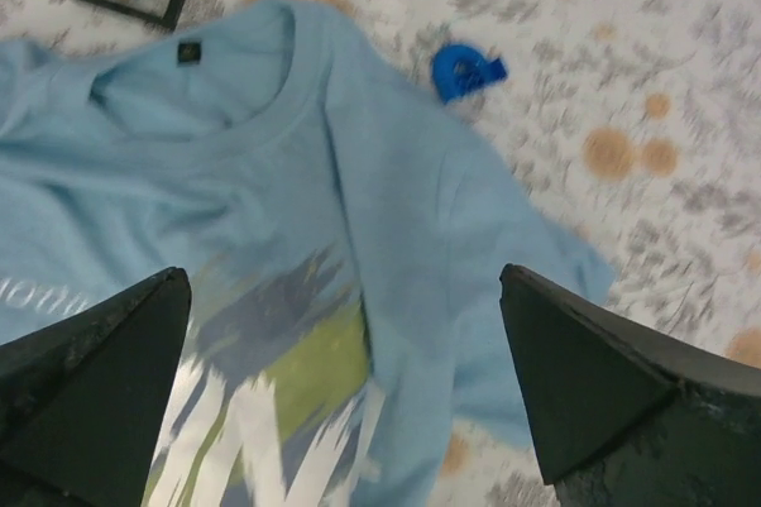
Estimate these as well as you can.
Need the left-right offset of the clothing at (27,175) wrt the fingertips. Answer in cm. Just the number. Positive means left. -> 20.2
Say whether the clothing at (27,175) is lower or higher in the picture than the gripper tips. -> higher
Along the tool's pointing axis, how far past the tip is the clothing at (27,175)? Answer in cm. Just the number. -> 15.5
